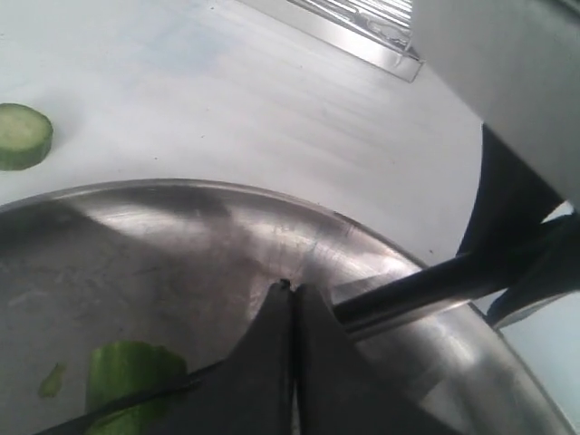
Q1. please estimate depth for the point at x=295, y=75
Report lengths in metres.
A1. 0.268 metres

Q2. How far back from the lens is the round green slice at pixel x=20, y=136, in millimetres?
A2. 176 millimetres

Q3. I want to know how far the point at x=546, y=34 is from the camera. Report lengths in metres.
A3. 0.058 metres

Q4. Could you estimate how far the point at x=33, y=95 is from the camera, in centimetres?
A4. 20.6 centimetres

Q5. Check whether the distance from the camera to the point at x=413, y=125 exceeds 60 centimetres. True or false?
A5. false

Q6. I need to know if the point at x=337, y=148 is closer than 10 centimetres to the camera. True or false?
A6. false

